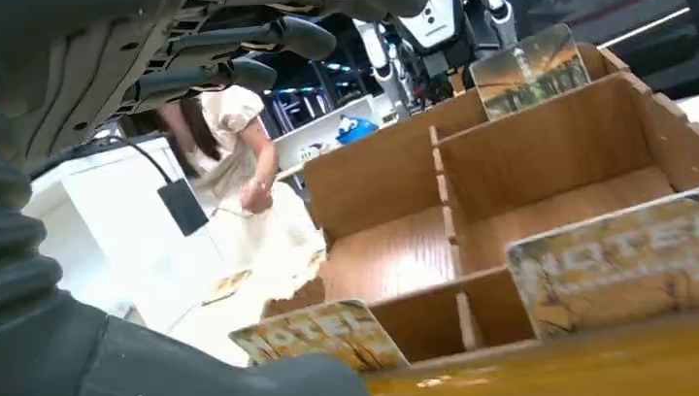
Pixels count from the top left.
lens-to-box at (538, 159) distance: 24 centimetres
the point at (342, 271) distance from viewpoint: 27 centimetres
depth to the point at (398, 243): 27 centimetres
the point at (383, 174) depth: 29 centimetres
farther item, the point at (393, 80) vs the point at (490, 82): the point at (393, 80)
